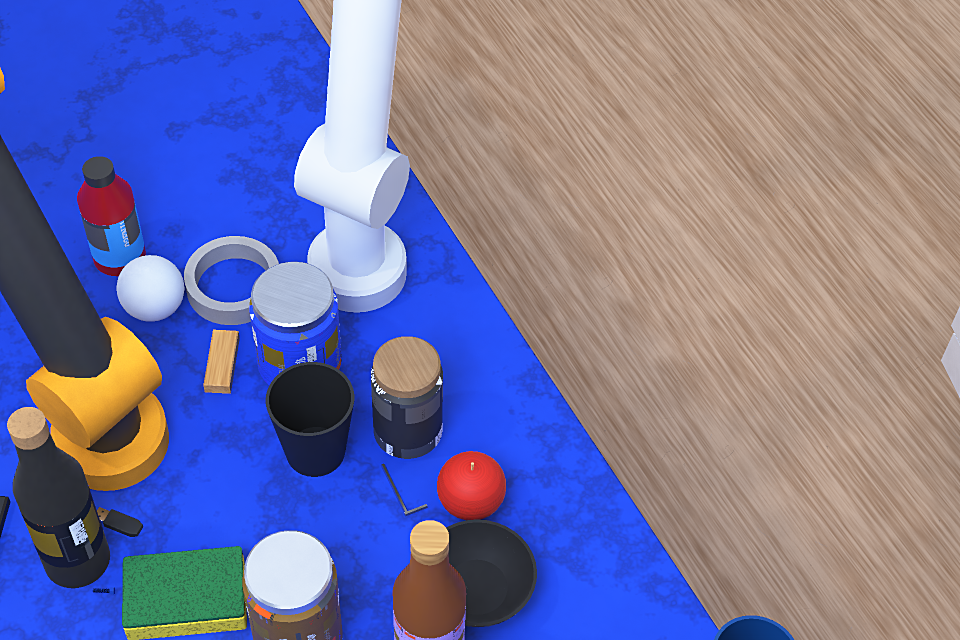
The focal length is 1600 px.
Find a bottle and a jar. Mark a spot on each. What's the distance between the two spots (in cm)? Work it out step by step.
Bottle: at (109, 217), depth ~ 158.3 cm
Jar: at (292, 589), depth ~ 130.3 cm
Gap in the image plane ~ 38.6 cm
Depth gap = 158.3 - 130.3 = 28.0 cm
Total distance = sqrt(gap in the image plane**2 + depth gap**2) = sqrt(38.6**2 + 28.0**2) = 47.7 cm
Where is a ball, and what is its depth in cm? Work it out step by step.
Location: (150, 288)
Edge pixels: (117, 288), (183, 288)
Size in pixels = 183 - 117 = 66 px
True size ~ 6.4 cm
Distance = focal length * true size / size in pixels = 1600 * 6.4 / 66 = 155.2 cm
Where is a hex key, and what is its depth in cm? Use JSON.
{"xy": [398, 495], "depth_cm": 150.8}
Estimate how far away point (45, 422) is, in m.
1.280
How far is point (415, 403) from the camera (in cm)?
145.5
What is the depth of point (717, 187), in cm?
264.1
